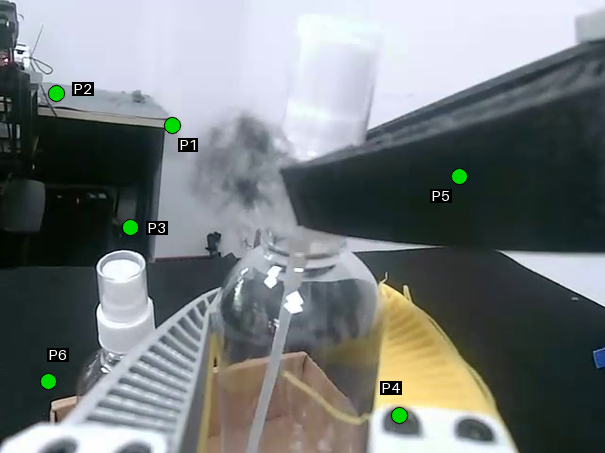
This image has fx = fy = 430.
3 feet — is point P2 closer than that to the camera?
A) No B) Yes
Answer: A
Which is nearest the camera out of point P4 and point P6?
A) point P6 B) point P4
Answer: B
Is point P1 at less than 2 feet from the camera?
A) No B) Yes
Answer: A
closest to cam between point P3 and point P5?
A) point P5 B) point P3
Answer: A
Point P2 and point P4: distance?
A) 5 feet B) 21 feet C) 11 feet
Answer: A
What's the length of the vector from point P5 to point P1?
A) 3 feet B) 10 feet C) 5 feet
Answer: C
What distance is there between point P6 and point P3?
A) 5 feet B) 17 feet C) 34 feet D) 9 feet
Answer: A
